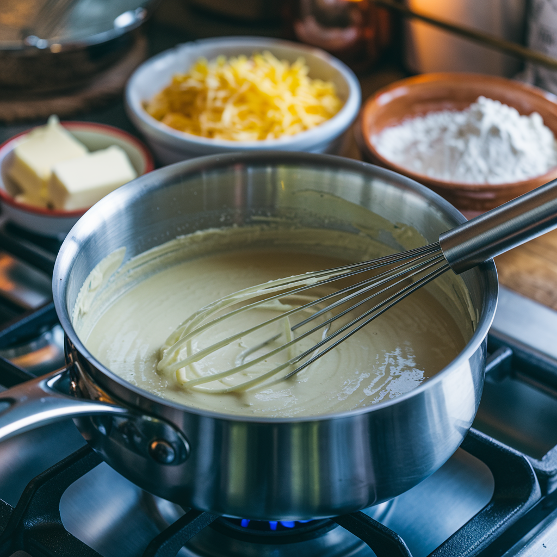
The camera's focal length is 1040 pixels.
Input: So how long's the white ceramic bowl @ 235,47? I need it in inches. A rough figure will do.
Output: 6
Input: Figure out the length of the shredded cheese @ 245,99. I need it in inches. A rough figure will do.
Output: 5
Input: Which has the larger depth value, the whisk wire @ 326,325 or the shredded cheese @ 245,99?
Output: shredded cheese
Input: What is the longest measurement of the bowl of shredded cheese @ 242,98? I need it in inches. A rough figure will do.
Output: 6
